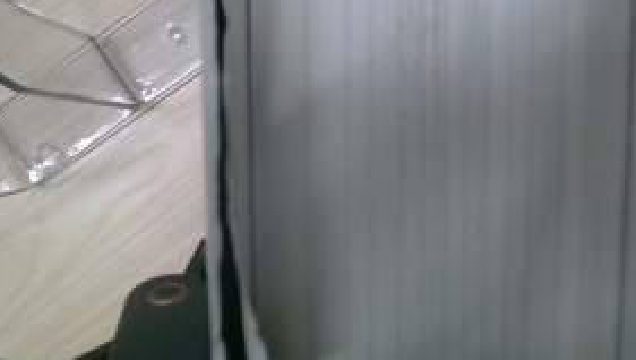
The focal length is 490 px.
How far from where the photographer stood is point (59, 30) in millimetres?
266

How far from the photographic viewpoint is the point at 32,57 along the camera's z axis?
0.876 feet

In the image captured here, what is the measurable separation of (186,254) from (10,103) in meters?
0.127

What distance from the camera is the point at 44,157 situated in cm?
27.4

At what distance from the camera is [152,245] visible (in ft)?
0.931

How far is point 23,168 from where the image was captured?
0.275 metres

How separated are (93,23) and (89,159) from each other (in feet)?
0.242

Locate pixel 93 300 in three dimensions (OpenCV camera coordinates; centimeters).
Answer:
(-13.0, 7.0, 28.7)

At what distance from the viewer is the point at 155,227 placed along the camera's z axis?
11.12 inches

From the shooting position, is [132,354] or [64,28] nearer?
[132,354]

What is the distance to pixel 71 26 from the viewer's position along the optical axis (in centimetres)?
26.6

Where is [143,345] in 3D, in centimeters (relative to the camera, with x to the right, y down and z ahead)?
(-2.3, 2.1, 6.4)

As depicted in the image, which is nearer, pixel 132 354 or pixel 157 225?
pixel 132 354

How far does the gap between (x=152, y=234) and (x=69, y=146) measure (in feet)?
0.219

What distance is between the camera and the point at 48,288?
0.285 metres

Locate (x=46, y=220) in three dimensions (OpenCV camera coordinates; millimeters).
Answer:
(-154, 23, 280)

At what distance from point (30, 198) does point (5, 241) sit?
0.029 meters

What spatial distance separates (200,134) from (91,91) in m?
0.063

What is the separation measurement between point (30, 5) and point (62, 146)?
0.076 metres

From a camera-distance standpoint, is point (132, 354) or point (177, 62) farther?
point (177, 62)

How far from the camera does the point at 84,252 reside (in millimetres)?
283
